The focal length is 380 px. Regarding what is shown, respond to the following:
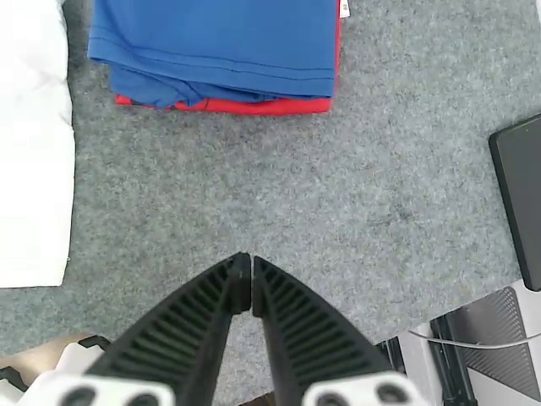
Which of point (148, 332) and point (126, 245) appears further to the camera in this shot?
point (126, 245)

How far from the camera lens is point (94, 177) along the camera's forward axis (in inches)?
9.98

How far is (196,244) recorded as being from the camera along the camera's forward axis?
0.909ft

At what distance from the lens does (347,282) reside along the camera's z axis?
31.9 cm

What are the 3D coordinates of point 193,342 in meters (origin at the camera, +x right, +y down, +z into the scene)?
(-0.020, 0.033, 0.090)

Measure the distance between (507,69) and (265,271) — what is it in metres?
0.359

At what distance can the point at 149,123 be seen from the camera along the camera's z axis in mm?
263

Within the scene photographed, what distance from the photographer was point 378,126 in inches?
12.66

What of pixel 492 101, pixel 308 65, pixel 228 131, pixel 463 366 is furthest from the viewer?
pixel 463 366

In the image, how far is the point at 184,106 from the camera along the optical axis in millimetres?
259

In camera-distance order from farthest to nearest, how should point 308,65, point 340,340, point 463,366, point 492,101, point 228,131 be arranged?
1. point 463,366
2. point 492,101
3. point 228,131
4. point 308,65
5. point 340,340

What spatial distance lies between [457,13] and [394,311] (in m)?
0.271

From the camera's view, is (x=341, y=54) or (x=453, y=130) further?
(x=453, y=130)

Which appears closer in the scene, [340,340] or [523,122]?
[340,340]

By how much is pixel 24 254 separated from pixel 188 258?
102 mm

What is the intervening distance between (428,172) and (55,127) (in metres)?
0.292

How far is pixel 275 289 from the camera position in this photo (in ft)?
0.372

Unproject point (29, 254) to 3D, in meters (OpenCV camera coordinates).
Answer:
(-0.158, 0.032, 0.243)

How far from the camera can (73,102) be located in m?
0.248

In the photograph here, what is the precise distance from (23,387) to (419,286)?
12.20 inches

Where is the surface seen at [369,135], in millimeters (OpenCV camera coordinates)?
(76, -57, 319)

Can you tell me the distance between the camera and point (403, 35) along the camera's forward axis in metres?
0.325

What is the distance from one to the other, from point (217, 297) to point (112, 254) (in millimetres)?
176
